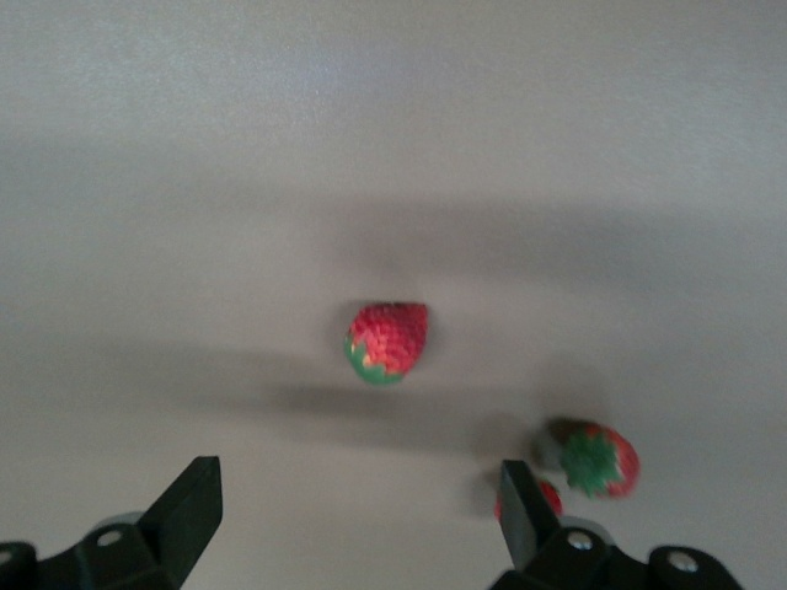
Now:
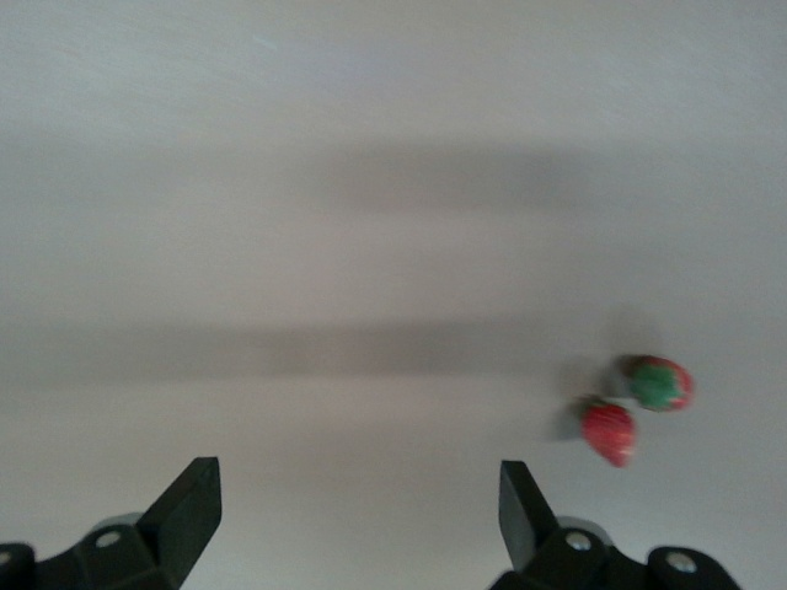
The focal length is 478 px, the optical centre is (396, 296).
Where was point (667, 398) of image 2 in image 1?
[602, 481]
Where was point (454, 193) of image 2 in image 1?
[343, 187]
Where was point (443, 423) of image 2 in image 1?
[326, 474]
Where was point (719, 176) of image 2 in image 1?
[689, 201]
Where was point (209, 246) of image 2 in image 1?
[42, 220]
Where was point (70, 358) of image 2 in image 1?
out of view
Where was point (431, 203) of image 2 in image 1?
[314, 196]
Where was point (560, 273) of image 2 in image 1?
[478, 303]
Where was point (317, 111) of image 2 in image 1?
[176, 66]
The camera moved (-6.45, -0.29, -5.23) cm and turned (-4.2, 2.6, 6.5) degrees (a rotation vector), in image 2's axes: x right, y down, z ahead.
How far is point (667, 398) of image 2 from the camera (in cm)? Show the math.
Match in image 1: (602, 481)
Lens distortion: small
Without the rotation = (602, 481) rotated by (4.2, -2.6, -6.5) degrees = (589, 417)
Disparity in x = 589 − 667 = -78 px
Pixels from centre = 589 − 396 = 193 px
Depth = (focal length × move right − pixels from centre × move ahead) / disparity = (478 × (-6.45) − 193 × (-5.23)) / (-78) = (-3083.1 − (-1009.39)) / (-78) = -2073.71 / (-78) = 26.6 cm
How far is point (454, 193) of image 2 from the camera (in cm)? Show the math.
Match in image 1: (343, 187)
Lens distortion: small
Without the rotation = (343, 187) rotated by (4.2, -2.6, -6.5) degrees = (305, 157)
Disparity in x = 305 − 454 = -149 px
Pixels from centre = 305 − 396 = -91 px
Depth = (focal length × move right − pixels from centre × move ahead) / disparity = (478 × (-6.45) − (-91) × (-5.23)) / (-149) = (-3083.1 − 475.93) / (-149) = -3559.03 / (-149) = 23.9 cm
